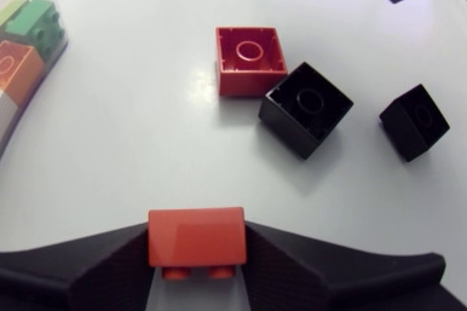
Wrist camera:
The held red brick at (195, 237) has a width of 1.9 centimetres.
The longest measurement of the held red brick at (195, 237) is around 3.2 centimetres.
